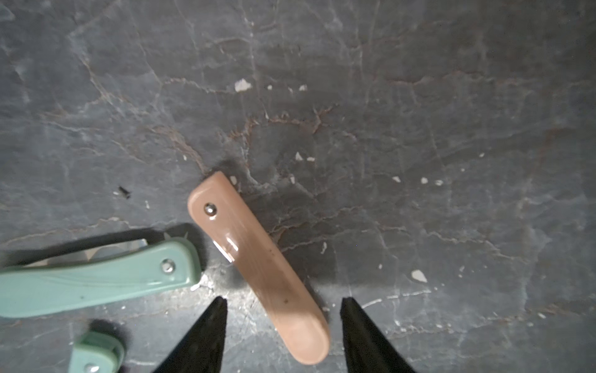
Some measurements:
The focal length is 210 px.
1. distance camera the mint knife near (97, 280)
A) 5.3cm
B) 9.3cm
B
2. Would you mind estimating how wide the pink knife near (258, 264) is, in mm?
21mm
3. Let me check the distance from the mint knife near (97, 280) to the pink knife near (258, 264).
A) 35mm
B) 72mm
B
